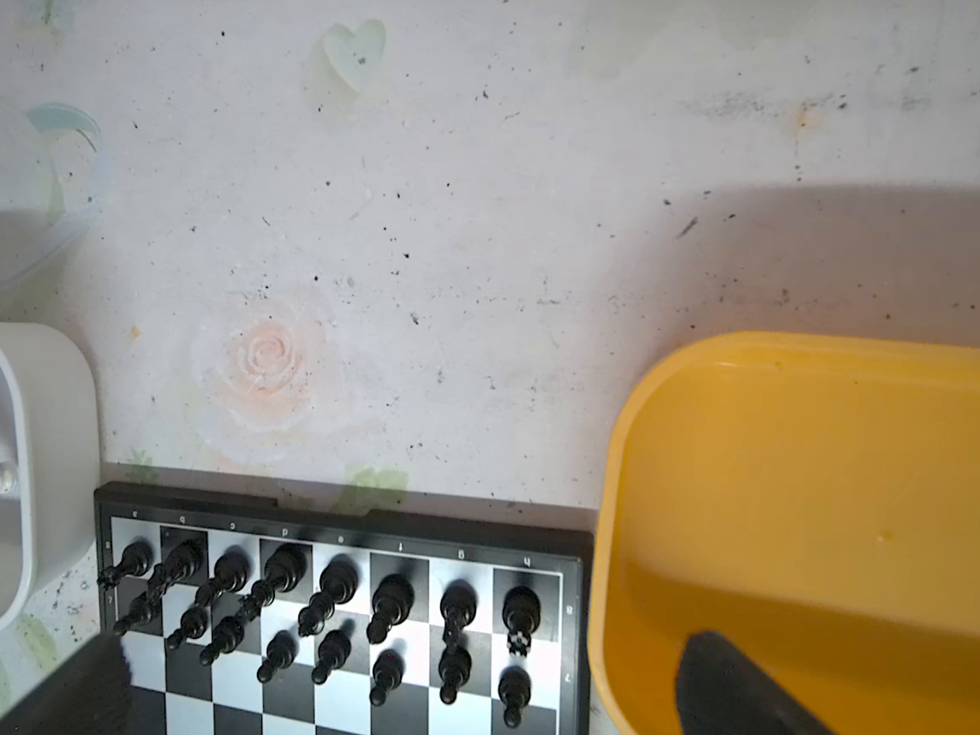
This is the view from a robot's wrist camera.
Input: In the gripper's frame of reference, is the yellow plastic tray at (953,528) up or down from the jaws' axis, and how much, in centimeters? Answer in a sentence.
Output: The gripper should go 8.9 centimetres down.
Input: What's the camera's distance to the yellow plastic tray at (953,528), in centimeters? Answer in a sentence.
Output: Its depth is about 24.2 centimetres.
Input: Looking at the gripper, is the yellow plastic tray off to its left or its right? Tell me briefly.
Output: right
